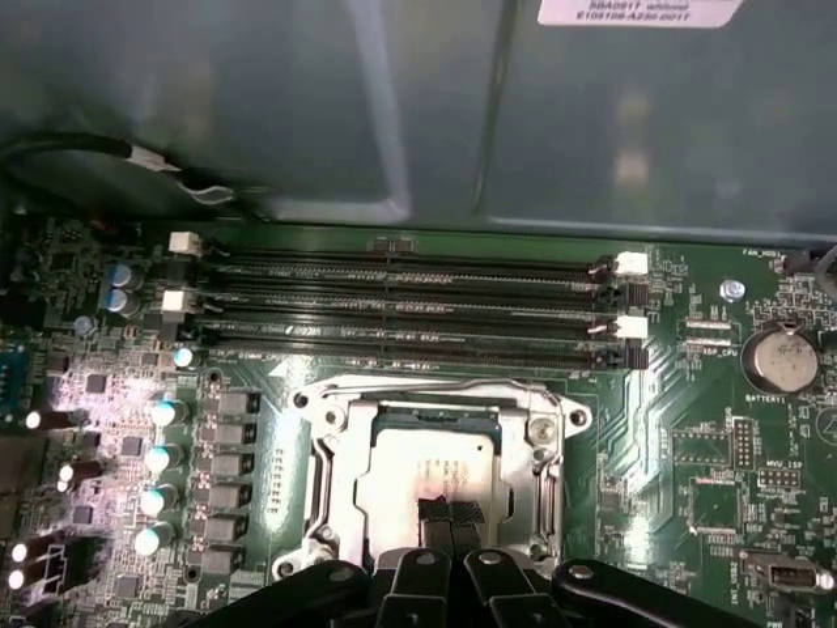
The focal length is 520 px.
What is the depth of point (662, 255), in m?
0.18
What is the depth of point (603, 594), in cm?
9.8
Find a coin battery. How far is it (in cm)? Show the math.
Location: (774, 357)
Edges: (780, 326), (780, 393)
Size in pixels = 393 − 326 = 67 px
Actual size ≈ 2.2 cm
Distance = focal length × actual size ÷ size in pixels = 520 × 2.2 ÷ 67 = 17.1 cm
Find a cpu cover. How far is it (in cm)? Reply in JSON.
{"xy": [351, 488], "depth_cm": 16.7}
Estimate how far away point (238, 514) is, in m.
0.17
